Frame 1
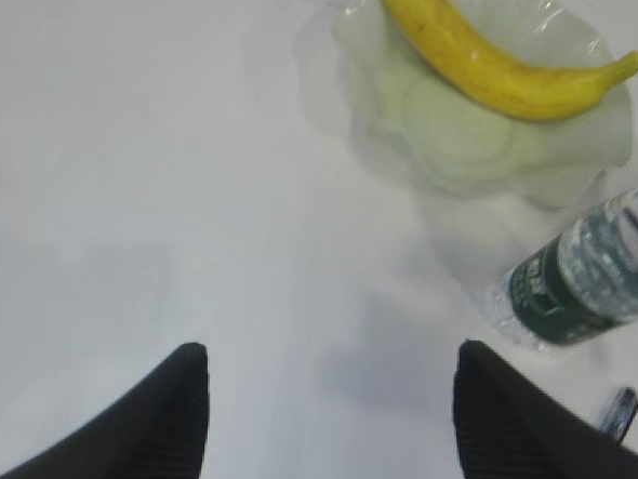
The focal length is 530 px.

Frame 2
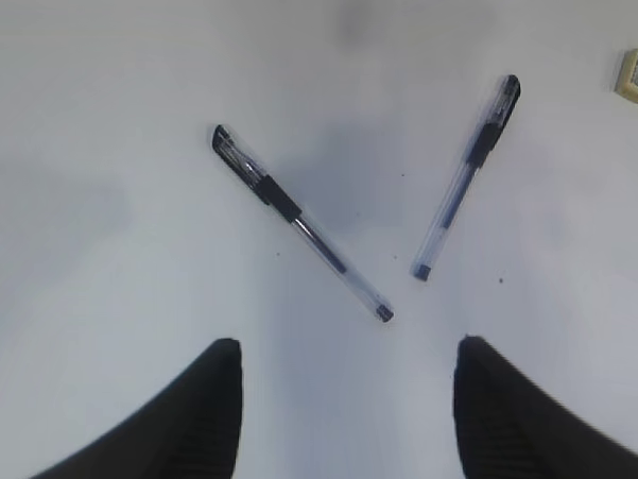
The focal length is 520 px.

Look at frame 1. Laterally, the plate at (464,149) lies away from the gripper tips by 0.10 meters to the right.
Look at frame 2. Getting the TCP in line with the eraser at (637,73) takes 0.20 meters to the right and 0.05 meters up.
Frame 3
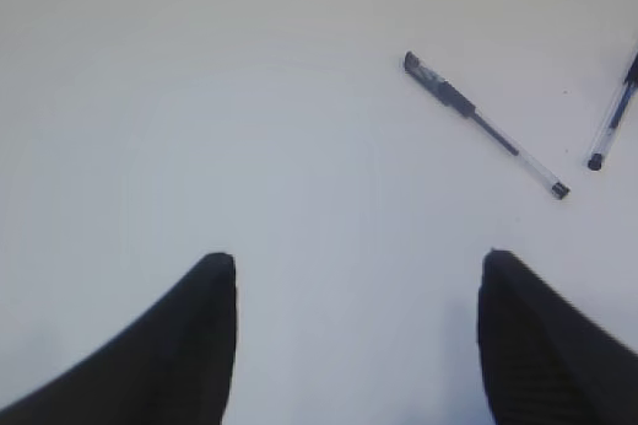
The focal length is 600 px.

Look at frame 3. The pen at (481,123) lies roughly 0.31 meters from the fingertips.
